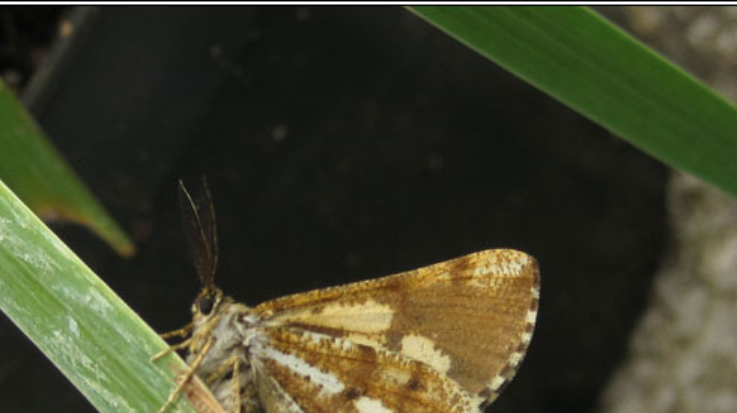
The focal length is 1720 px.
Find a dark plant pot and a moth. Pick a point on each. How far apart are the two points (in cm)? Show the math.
Dark plant pot: at (286, 218), depth ≈ 14.5 cm
Moth: at (363, 367), depth ≈ 11.1 cm
Gap across the image ≈ 1.4 cm
Depth gap = 14.5 - 11.1 = 3.4 cm
Total distance = √(gap across the image² + depth gap²) = √(1.4² + 3.4²) = 3.7 cm
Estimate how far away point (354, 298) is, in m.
0.109
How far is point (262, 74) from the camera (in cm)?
13.5
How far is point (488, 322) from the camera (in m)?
0.106
